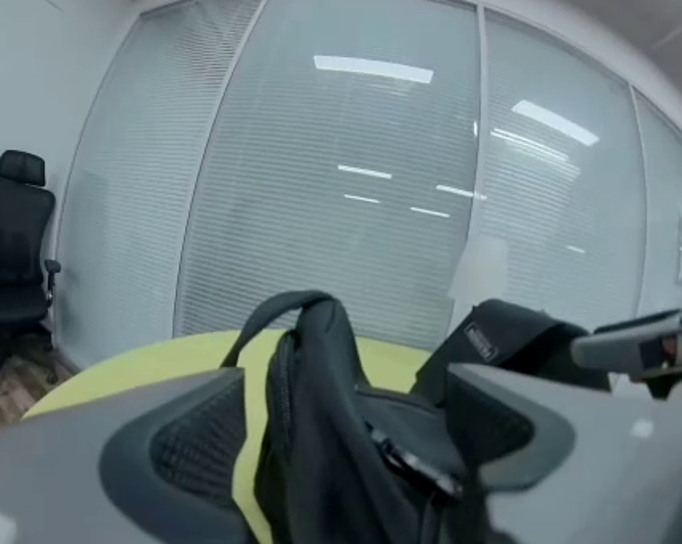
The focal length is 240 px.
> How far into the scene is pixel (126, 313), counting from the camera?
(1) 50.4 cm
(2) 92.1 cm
2
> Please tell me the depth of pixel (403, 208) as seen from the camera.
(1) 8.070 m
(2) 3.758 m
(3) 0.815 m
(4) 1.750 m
3
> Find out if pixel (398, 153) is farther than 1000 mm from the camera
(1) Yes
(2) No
2
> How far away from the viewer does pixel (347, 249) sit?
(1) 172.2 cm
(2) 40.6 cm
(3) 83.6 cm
3
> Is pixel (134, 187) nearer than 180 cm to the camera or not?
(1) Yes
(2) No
1
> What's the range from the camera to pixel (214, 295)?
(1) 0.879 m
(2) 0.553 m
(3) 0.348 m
1
